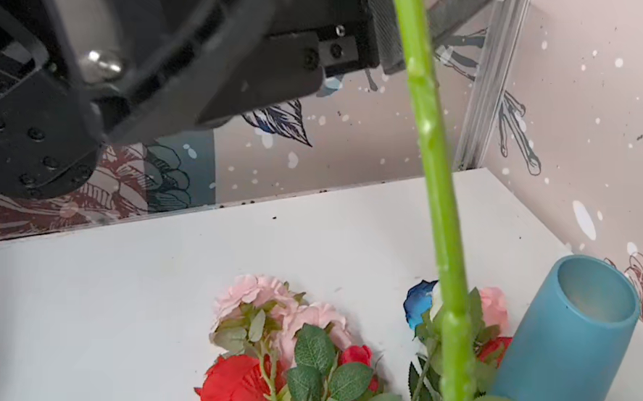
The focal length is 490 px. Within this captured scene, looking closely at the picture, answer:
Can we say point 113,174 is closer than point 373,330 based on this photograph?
No

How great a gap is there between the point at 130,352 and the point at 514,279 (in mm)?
457

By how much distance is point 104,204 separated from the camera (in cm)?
75.8

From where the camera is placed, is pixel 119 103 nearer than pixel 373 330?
Yes

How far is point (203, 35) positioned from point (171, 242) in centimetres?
58.8

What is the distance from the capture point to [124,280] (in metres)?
0.623

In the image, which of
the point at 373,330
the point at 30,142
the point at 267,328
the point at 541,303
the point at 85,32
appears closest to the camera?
the point at 85,32

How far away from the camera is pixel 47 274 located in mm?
624

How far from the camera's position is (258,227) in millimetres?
705

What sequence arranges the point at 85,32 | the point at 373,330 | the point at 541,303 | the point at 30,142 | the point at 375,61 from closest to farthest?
the point at 85,32
the point at 375,61
the point at 30,142
the point at 541,303
the point at 373,330

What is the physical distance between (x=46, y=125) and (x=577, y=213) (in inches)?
27.44

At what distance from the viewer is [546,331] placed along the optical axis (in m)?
0.341

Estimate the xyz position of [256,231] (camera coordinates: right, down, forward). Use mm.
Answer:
(-75, 38, 698)

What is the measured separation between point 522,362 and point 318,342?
19.0cm

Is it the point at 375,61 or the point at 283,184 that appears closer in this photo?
the point at 375,61

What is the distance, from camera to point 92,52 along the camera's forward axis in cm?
13.5

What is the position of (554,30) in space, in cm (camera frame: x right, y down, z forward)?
(36.9, -25.7, 70.5)

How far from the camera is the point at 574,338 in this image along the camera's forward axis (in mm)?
321

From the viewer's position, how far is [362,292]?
0.619 m

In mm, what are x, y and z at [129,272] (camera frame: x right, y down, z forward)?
(-201, 73, 634)

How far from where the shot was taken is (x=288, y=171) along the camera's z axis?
2.711ft

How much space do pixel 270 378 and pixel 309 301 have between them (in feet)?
0.473

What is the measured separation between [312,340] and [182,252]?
0.245 meters
